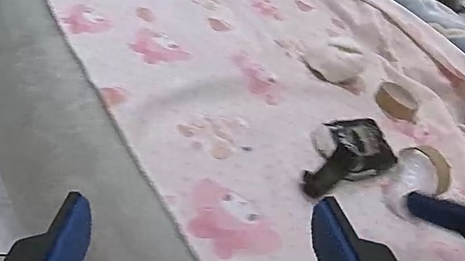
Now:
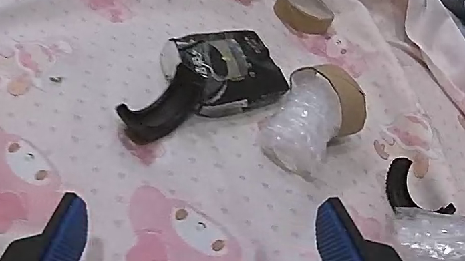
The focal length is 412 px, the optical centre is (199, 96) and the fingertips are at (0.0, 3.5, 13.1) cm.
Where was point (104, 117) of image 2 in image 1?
[286, 177]
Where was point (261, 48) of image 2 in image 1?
[378, 132]
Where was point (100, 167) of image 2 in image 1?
[292, 213]
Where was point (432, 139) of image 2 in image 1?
out of view
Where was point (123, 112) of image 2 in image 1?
[306, 176]
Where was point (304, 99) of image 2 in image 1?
[413, 169]
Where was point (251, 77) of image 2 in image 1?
[377, 154]
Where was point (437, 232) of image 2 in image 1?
out of view
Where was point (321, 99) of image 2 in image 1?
[423, 170]
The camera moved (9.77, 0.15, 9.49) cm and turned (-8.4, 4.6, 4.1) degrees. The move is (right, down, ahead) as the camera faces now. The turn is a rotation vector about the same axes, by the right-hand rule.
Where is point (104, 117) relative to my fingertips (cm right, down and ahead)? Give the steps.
Match in image 1: (286, 177)
Lens distortion: small
Corrected for the turn = (286, 177) rotated by (8.4, -4.6, -4.1) degrees = (254, 110)
Disparity in x = 254 - 104 = 150 px
Pixels from centre = 254 - 199 = 55 px
Depth = (focal length * move right - pixels from centre * move ahead) / disparity = (412 * 9.77 - 55 * 9.49) / 150 = (4025.24 - 521.95) / 150 = 3503.29 / 150 = 23.4 cm
Right of the camera = (x - centre x) * depth / focal length = (104 - 199) * 23.4 / 412 = -5.4 cm
Down from the camera = (y - centre y) * depth / focal length = (117 - 96) * 23.4 / 412 = 1.2 cm
From the fingertips = (right, down, depth) - fingertips = (-5.4, 1.2, 23.4) - (0.0, 3.5, 13.1) = (-5.4, -2.3, 10.3) cm
Between the fingers? no
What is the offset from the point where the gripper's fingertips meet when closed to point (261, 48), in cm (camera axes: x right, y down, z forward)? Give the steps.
Match in image 1: (378, 132)
Lens distortion: too large to triangulate
Estimated depth: about 28.1 cm
Right of the camera = (x - centre x) * depth / focal length = (261 - 199) * 28.1 / 412 = 4.2 cm
Down from the camera = (y - centre y) * depth / focal length = (48 - 96) * 28.1 / 412 = -3.3 cm
From the fingertips = (right, down, depth) - fingertips = (4.2, -3.3, 28.1) - (0.0, 3.5, 13.1) = (4.2, -6.8, 15.0) cm
Between the fingers? no
